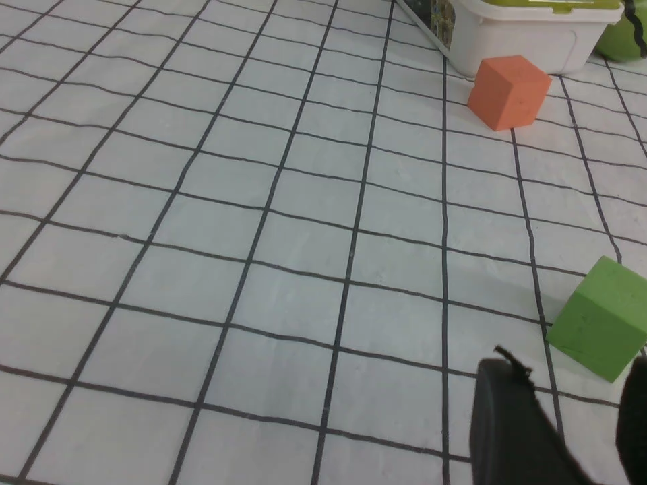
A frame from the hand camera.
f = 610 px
Query: Say the depth of pixel x=347, y=81.
A: 3.5 inches
B: 6.0 inches
C: 10.3 inches
D: 17.5 inches
Result: D
Query: Let me know the depth of pixel x=217, y=461.
A: 13.0 inches
B: 8.7 inches
Result: B
Query: Which one is closer up, pixel x=506, y=351 or pixel x=161, y=61?
A: pixel x=161, y=61
B: pixel x=506, y=351
Result: B
